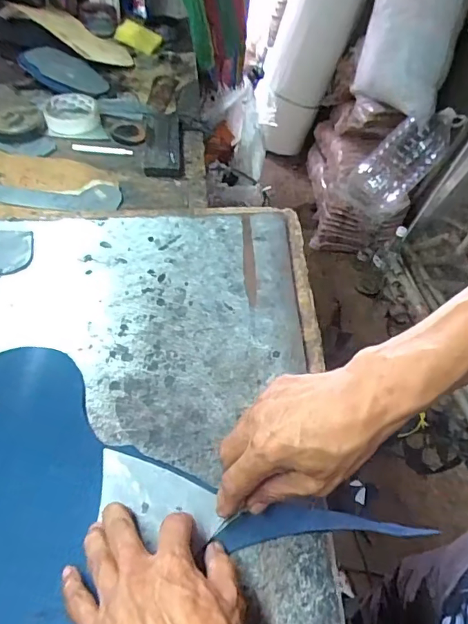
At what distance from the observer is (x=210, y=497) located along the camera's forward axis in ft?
1.282

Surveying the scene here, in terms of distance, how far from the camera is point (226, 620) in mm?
283

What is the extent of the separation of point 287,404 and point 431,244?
1.675 m

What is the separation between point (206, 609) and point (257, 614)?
0.278 ft

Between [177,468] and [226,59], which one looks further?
[226,59]

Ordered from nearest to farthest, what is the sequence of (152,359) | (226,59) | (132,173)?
(152,359)
(132,173)
(226,59)

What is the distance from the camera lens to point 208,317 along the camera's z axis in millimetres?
504

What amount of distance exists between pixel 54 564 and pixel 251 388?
21.6cm

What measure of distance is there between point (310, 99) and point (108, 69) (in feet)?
5.302

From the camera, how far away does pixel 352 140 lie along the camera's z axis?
193.0 centimetres

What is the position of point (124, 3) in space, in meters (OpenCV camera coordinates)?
(-0.241, -0.680, 1.052)

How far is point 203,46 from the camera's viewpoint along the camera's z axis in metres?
0.991

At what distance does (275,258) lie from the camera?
0.554m

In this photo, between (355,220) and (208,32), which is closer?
(208,32)

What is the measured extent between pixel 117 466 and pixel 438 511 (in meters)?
1.249

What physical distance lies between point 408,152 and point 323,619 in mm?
1639

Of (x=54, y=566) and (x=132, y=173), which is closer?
(x=54, y=566)

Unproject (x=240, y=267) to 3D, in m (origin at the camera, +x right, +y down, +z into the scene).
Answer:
(0.007, -0.051, 0.543)

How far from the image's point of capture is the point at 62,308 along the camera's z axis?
507 millimetres

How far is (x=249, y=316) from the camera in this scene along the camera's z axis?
0.505 m

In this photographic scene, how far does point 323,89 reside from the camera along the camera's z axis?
220.8 cm

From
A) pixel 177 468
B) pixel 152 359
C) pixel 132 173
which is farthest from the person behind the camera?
pixel 132 173

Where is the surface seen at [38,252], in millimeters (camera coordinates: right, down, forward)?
(-227, -68, 553)
